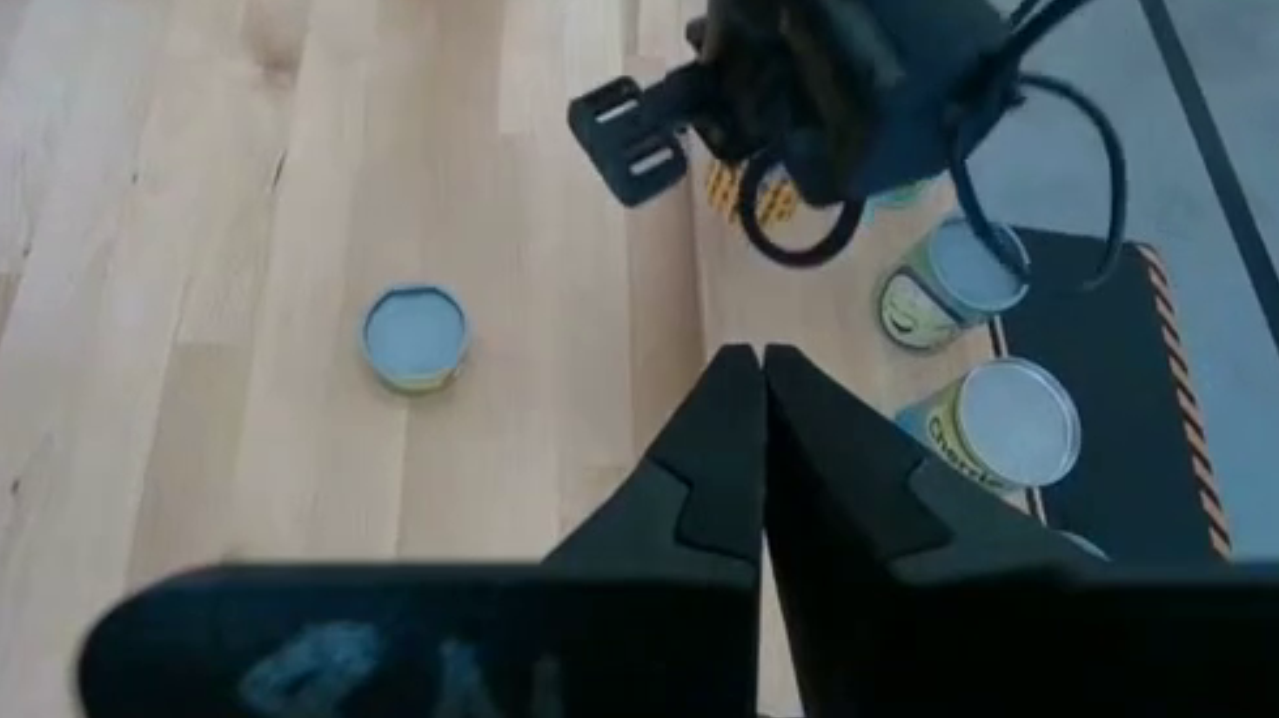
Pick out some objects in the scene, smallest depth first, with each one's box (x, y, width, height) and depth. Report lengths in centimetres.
1. yellow tin can: [895, 358, 186, 135], 43.8 cm
2. yellow tin can: [877, 217, 151, 135], 49.1 cm
3. yellow tin can: [360, 285, 110, 109], 51.8 cm
4. black floor mat: [1002, 227, 230, 337], 151.4 cm

